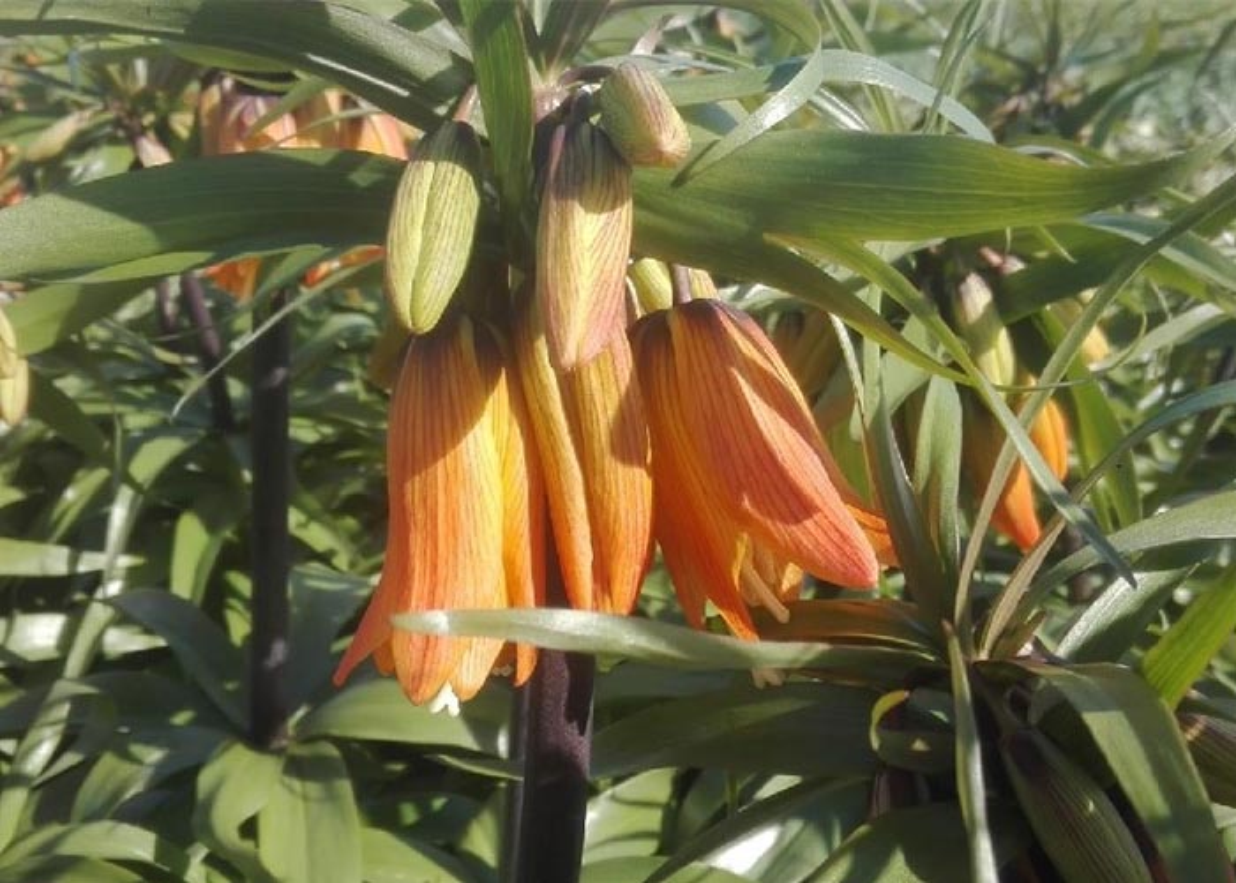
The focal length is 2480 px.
how wide the drooping orange flower near (456, 513) is?
Best guess: 1.1 in.
In person, which is bigger, the drooping orange flower near (456, 513) or the flower bud near (583, 246)?
the drooping orange flower
Measure the width of the green seed pod near (433, 225) from the image.
Best guess: 0.5 in.
the flower bud near (583, 246), width
That'd be about 0.6 in.
Give me the longest visible dimension of the green seed pod near (433, 225).
close to 1.3 in
